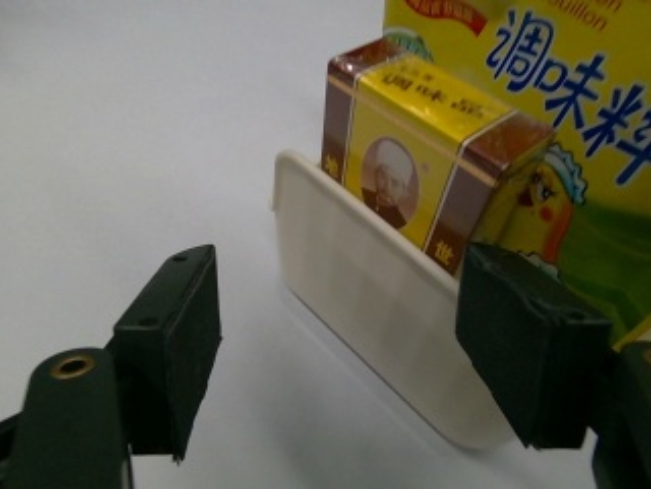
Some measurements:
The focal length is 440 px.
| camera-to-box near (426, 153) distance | 11.8 centimetres |
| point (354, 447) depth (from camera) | 18.0 centimetres |
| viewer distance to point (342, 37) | 41.8 centimetres |
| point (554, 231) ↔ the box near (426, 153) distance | 4.6 centimetres |
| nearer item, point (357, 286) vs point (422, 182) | point (422, 182) |
